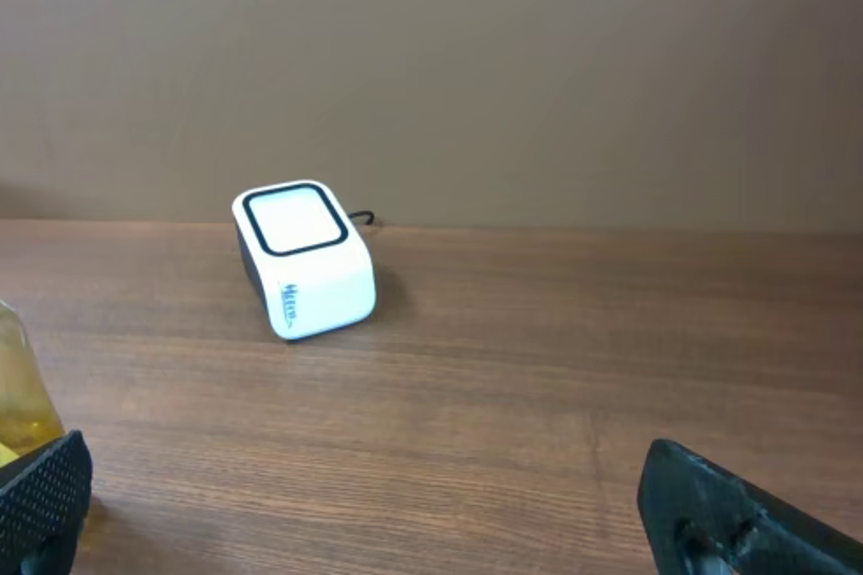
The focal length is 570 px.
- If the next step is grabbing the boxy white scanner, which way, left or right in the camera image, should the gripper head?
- left
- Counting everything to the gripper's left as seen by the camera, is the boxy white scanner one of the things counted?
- yes
